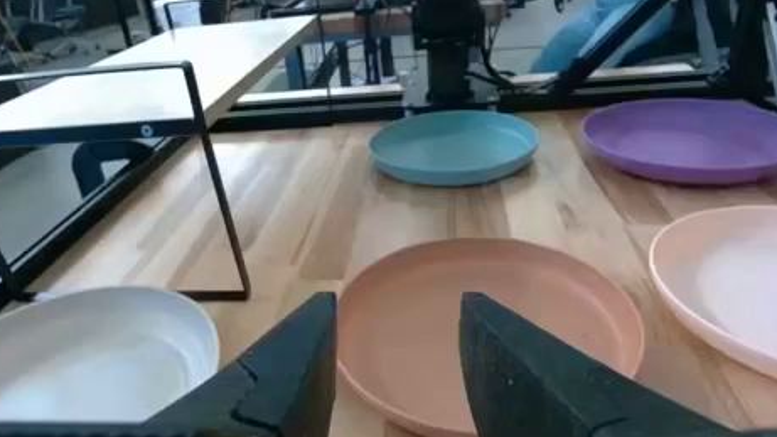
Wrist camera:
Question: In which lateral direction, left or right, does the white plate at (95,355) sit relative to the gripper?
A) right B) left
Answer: B

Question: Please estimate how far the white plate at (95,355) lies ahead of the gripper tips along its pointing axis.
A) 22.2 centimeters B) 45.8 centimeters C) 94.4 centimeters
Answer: A

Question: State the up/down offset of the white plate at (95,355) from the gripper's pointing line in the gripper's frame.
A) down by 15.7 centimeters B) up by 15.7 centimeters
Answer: A

